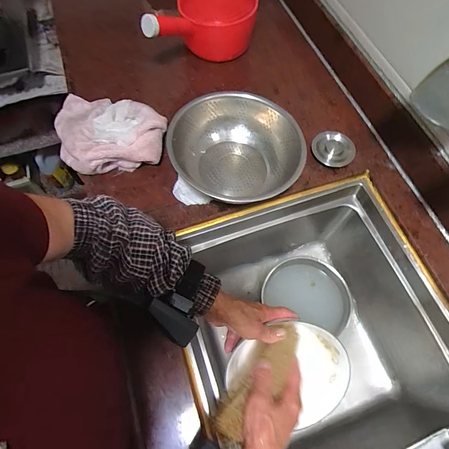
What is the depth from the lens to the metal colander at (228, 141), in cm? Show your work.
Opposite edges: (165, 147), (307, 148)
True size across the line of sight ≈ 26.6 cm
Size in pixels = √((307 - 165)² + (148 - 147)²) = 142 px
Focal length ≈ 300 px
Distance from the camera = focal length × true size / size in pixels = 300 × 26.6 / 142 = 56.2 cm
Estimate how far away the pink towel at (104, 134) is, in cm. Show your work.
Opposite edges: (54, 127), (167, 127)
True size across the line of sight ≈ 23.3 cm
Size in pixels = 167 - 54 = 113 px
Distance from the camera = focal length × true size / size in pixels = 300 × 23.3 / 113 = 61.9 cm
